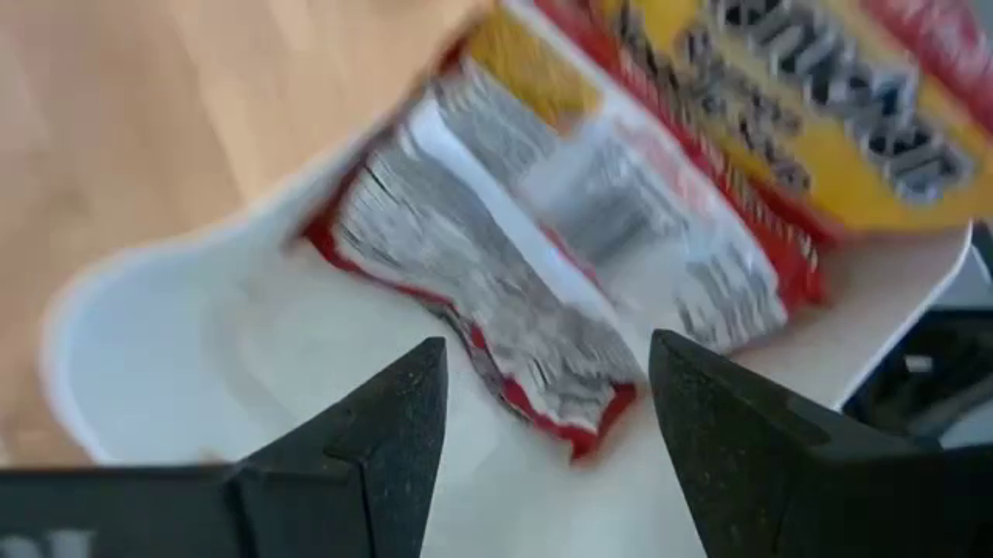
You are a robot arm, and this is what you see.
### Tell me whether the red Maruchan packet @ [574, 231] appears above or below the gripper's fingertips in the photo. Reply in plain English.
The red Maruchan packet @ [574, 231] appears above the gripper's fingertips in the photo.

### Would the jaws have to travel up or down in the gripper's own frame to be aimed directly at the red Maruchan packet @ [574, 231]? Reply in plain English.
In the gripper's frame, pointing straight at the red Maruchan packet @ [574, 231] requires the gripper to move up.

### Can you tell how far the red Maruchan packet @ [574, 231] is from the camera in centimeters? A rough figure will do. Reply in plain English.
Along the camera's viewing axis, the red Maruchan packet @ [574, 231] is 13 cm out.

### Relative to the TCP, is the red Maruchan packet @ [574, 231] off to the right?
Yes

